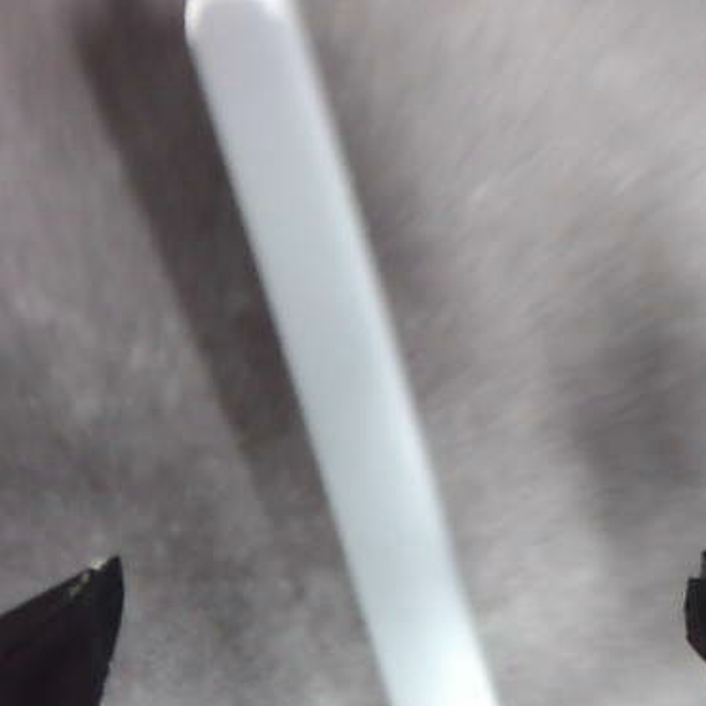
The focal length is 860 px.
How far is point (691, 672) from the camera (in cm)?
16.9
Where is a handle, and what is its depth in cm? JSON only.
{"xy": [349, 429], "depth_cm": 16.5}
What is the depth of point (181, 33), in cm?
17.3
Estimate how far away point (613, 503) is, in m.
0.171
